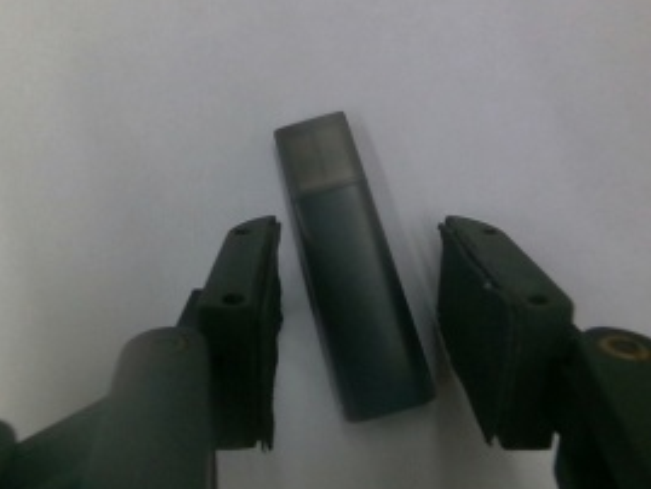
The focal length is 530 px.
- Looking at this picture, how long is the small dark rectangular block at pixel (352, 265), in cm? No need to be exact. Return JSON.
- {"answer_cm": 6}
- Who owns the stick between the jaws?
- Can't tell from the photo
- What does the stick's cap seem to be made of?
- It seems to be made of translucent plastic.
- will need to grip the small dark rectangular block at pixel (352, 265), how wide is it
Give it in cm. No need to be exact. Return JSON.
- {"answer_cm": 2}
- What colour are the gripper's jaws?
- Black
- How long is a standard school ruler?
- About 30 cm
